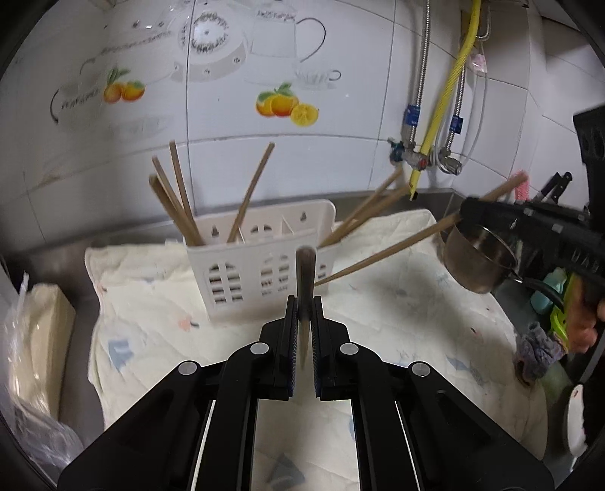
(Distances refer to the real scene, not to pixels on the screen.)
Point (149, 383) and point (388, 99) are 585 mm apart.
Relative to the camera, the quilted mat at (397, 314) sits at a depth of 348 mm.
The estimated depth of point (365, 183) from the camera is 448 mm.
Of the two, the steel pot at (477, 264) and the white plastic utensil holder at (261, 264), the farther is the steel pot.
From the viewpoint of this photo, point (213, 285) is 257 mm away.
